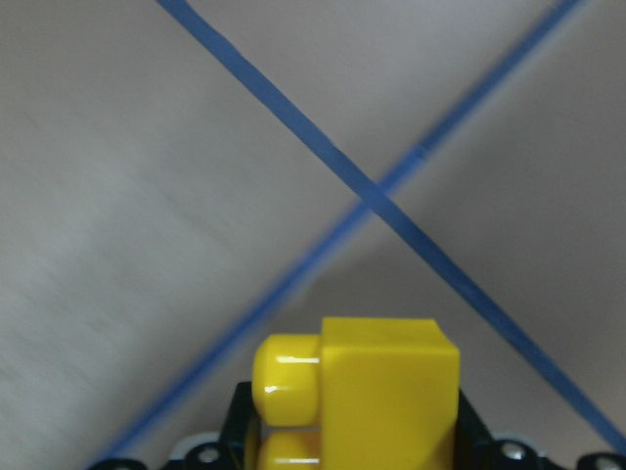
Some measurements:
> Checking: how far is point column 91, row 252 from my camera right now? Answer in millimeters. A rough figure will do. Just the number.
222
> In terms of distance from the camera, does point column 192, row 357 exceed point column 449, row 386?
yes
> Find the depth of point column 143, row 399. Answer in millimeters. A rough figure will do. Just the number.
227
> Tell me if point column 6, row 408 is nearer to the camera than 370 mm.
yes
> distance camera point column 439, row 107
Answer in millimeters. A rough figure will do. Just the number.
229
